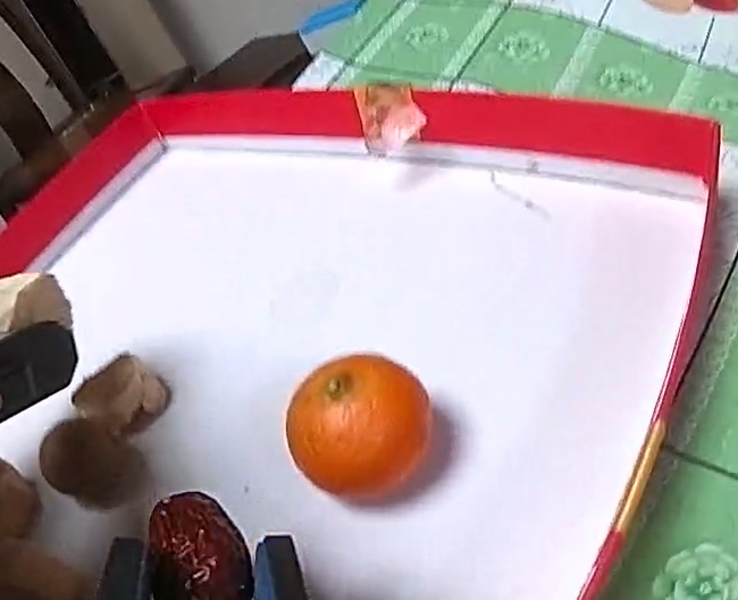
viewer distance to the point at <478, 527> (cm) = 15
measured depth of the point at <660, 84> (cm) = 27
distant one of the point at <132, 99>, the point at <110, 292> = point at <132, 99>
